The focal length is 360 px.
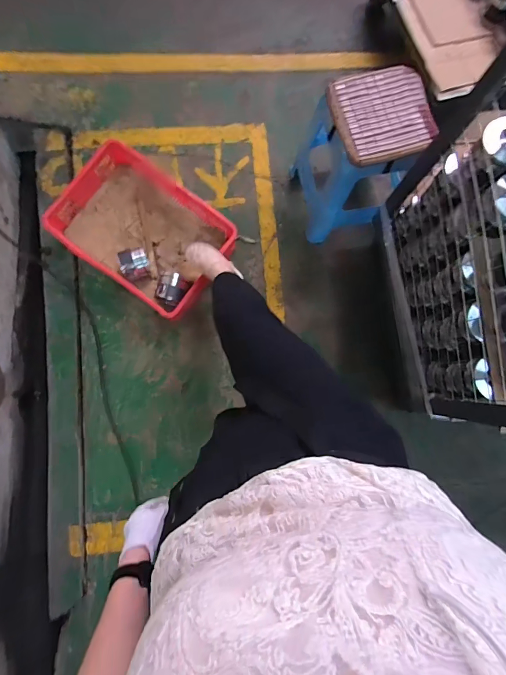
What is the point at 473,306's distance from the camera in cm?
83.7

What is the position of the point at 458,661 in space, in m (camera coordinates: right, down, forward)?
(0.096, 0.151, 0.166)

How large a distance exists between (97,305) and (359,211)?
1081 mm

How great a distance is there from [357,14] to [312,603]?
2.188m

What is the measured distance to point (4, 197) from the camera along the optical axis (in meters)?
1.410

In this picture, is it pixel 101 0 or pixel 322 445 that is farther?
pixel 101 0

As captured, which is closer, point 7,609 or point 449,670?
point 449,670

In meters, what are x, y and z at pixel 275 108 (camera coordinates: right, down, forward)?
(0.099, -1.010, 1.569)

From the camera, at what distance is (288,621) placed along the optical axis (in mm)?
193

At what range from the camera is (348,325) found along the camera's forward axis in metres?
1.462

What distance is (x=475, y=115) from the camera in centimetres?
76.0

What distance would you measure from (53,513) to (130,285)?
2.897ft

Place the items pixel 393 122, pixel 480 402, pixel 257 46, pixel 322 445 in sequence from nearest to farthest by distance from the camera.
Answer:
pixel 322 445, pixel 480 402, pixel 393 122, pixel 257 46

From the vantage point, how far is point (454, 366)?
93.0 cm

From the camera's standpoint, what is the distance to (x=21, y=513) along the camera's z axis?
1448mm

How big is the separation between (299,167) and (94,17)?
1.243 metres

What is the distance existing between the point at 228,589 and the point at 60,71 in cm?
210.8

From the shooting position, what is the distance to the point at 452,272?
912 mm

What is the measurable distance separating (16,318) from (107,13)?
147.1 cm

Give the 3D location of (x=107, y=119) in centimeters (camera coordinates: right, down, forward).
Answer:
(-61.3, -91.6, 149.8)

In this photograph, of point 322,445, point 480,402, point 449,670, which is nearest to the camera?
point 449,670

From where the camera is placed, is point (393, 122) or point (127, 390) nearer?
point (393, 122)

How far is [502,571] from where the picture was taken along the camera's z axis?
0.654ft
